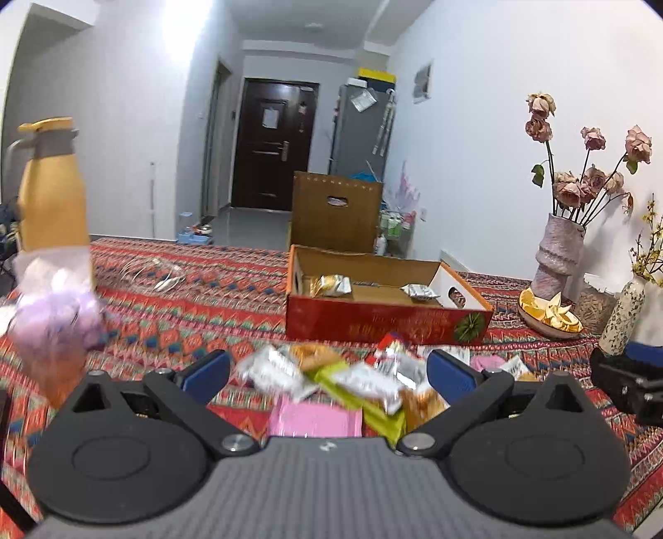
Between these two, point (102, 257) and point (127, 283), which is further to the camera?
point (102, 257)

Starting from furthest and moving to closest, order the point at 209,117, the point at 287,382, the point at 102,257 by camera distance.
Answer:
the point at 209,117
the point at 102,257
the point at 287,382

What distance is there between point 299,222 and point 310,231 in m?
0.059

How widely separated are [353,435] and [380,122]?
313.2cm

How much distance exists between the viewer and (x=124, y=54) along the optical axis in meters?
1.870

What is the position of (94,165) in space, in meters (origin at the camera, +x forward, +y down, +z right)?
(2.255, -1.099, -2.318)

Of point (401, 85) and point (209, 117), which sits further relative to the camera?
point (209, 117)

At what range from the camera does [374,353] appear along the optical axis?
1.289 ft

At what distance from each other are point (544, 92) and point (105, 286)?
4.860 ft

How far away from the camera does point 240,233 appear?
136.61 inches

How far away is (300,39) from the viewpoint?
11.264 ft

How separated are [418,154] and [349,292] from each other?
6.320ft

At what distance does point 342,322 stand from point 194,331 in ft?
0.693

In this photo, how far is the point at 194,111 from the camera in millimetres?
2523

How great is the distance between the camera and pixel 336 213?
4.347 ft

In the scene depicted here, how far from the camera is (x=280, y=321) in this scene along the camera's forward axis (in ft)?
1.555

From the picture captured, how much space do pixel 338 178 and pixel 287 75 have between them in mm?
3781

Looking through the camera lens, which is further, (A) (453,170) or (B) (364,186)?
(A) (453,170)

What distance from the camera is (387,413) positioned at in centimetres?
27.9

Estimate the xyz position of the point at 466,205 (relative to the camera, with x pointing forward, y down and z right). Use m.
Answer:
(1.472, -0.373, 0.709)

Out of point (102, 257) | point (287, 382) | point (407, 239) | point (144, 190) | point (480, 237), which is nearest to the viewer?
point (287, 382)

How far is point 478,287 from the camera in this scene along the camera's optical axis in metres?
0.743

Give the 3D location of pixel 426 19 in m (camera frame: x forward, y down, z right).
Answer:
(1.889, -2.217, 0.832)
